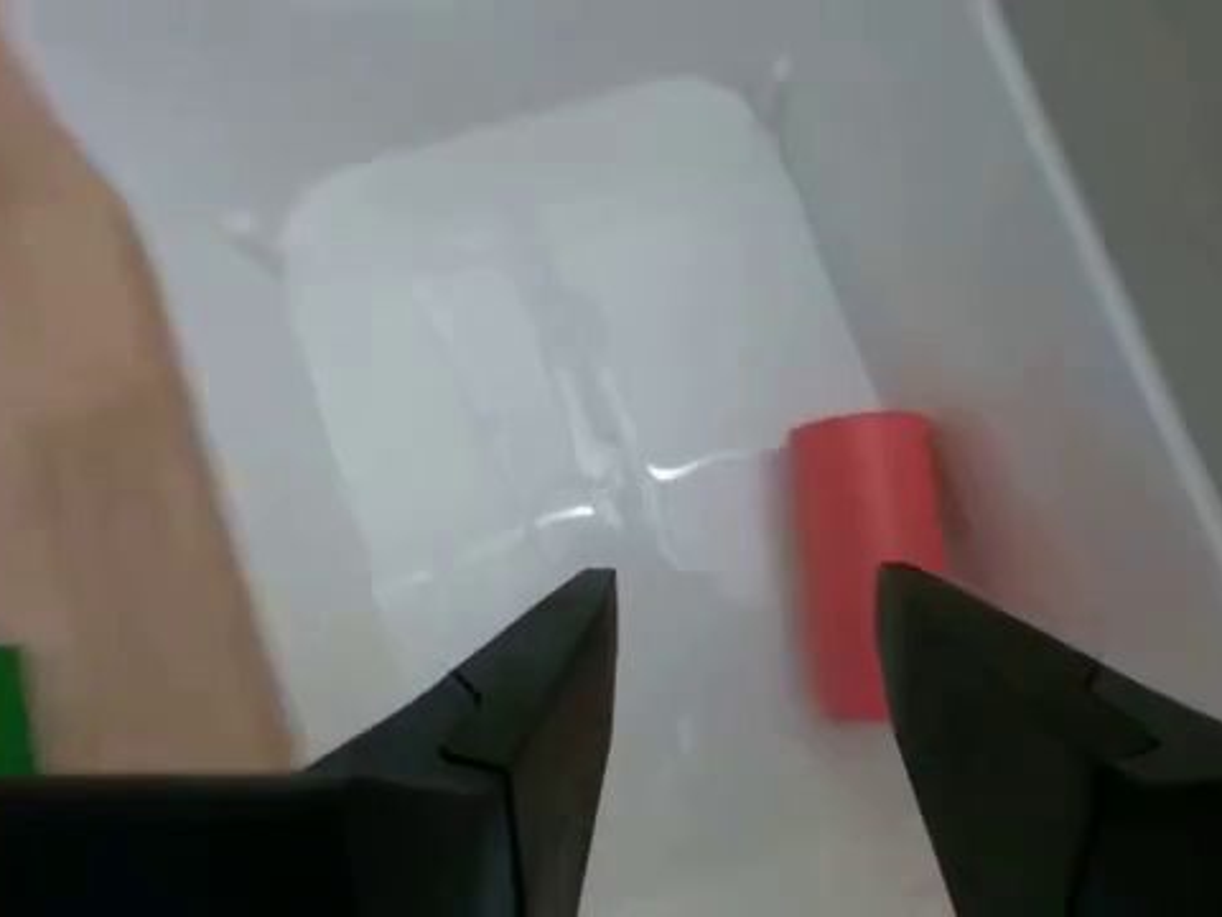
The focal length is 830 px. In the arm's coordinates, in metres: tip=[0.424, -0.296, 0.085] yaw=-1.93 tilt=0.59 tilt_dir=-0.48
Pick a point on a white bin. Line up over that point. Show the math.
White bin: pixel (507, 383)
Where the gripper would land: (680, 626)
Offset right in the image ~ -0.040 m
Offset up in the image ~ 0.055 m
Image right, in the arm's axes = (cos(yaw), sin(yaw)) = (cos(-1.93), sin(-1.93)) = (-0.352, -0.936)
Image up, in the arm's axes = (-sin(yaw), cos(yaw)) = (0.936, -0.352)
Move = offset right * image right + offset up * image up = -0.040 * (-0.352, -0.936) + 0.055 * (0.936, -0.352) = (0.066, 0.018) m
Goal = tip + move = (0.424, -0.296) + (0.066, 0.018) = (0.490, -0.278) m
Distance to move = sqrt(0.066**2 + 0.018**2) = 0.068 m
Lined up before moving (within 0.02 m)? 0.068 >= 0.02, so no
